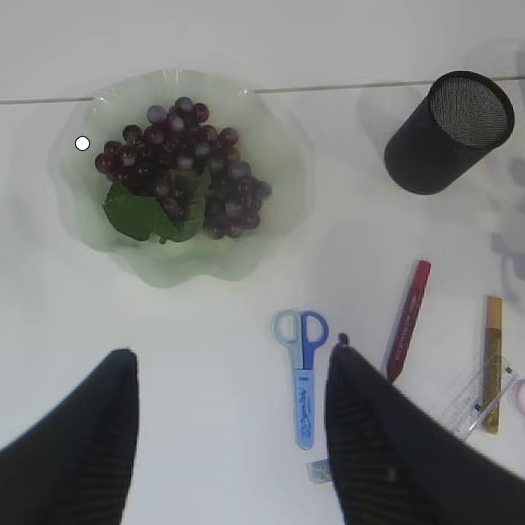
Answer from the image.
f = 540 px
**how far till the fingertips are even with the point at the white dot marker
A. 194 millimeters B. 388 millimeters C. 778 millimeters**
B

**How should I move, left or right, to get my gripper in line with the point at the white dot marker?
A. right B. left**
B

